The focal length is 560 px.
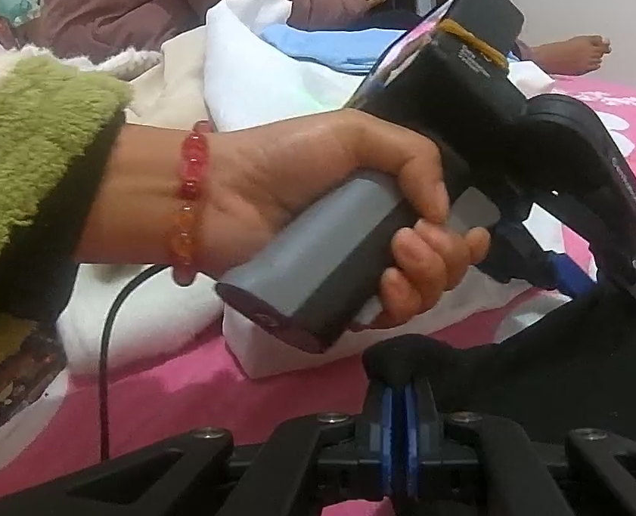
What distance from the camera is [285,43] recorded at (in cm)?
50.1

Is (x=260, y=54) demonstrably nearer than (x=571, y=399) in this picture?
No

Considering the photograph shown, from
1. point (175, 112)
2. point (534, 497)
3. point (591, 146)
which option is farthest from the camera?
point (175, 112)

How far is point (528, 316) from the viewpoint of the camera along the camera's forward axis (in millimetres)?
326

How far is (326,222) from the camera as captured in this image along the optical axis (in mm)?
228

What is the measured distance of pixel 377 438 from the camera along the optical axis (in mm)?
96

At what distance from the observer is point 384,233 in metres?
0.230

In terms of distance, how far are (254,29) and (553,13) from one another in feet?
5.242

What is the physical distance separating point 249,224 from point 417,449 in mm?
158

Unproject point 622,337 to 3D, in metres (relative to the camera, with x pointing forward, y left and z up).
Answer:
(0.263, -0.156, -0.041)

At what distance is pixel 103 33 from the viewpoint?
25.90 inches

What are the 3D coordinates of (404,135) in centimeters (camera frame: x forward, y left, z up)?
(23.6, -3.6, 5.2)

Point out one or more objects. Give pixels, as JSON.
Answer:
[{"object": "red bead bracelet", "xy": [187, 208]}, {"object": "black cable", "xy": [103, 375]}]

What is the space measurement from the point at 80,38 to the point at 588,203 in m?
0.665

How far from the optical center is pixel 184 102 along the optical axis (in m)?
0.407

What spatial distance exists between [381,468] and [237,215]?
16.2cm

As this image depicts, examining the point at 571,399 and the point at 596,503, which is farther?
the point at 571,399

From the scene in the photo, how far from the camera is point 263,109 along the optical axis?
37.5 centimetres
